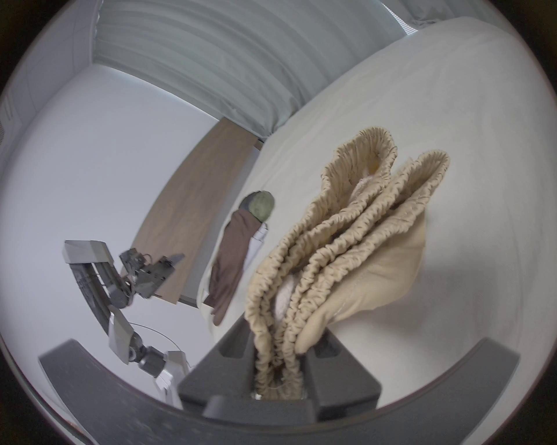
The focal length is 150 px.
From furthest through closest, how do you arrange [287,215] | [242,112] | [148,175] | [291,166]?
[242,112]
[148,175]
[291,166]
[287,215]

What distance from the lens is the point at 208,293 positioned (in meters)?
0.517

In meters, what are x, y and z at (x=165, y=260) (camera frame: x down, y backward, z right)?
(0.092, -0.317, -0.281)

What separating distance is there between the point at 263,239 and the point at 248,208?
0.585 feet

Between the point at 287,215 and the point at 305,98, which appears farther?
the point at 305,98

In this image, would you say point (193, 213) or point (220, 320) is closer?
point (220, 320)

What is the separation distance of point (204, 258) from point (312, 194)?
2.762ft

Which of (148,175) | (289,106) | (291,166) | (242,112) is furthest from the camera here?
(242,112)

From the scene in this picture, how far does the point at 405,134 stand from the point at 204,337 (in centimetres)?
131.8

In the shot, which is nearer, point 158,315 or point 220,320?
point 220,320

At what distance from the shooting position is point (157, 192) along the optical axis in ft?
2.736

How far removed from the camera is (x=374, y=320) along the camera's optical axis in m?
0.135

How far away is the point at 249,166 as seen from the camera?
3.985 ft

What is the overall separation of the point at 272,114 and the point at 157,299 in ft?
5.206

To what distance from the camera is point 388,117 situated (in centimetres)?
23.6

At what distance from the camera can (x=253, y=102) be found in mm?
1029

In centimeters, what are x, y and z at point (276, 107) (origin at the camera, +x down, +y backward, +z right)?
(-93.3, -102.7, -1.0)

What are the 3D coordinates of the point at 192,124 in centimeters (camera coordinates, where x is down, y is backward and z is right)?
(-86.3, -105.4, -74.1)

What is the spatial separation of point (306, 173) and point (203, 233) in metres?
0.778

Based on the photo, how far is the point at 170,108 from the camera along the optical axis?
0.953 m

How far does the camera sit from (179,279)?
77.8 centimetres

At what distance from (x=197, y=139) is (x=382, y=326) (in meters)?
1.462

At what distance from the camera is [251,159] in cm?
124.2
